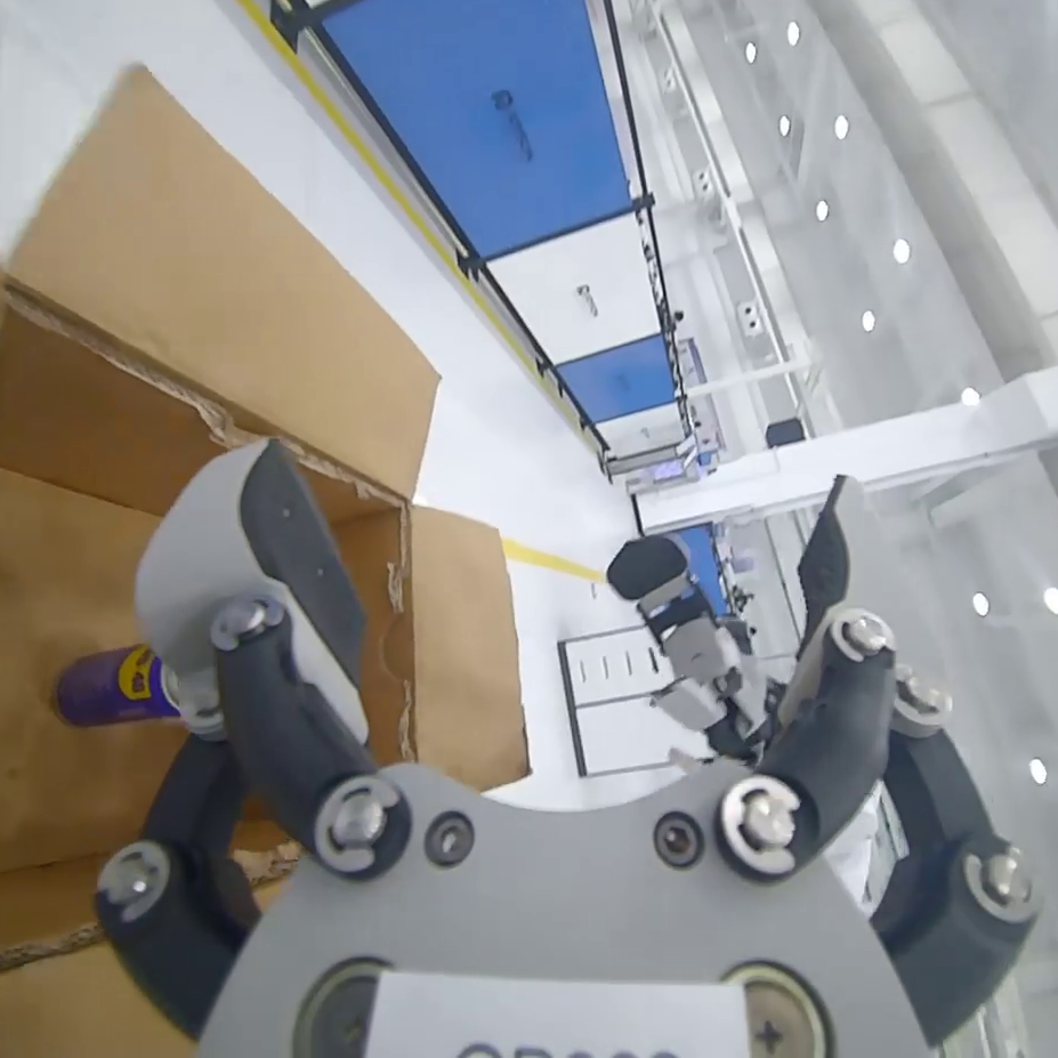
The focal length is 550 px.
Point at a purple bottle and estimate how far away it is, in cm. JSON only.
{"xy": [103, 691], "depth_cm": 29.4}
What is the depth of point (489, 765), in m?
0.430
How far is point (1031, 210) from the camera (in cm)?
508.6
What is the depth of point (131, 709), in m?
0.290
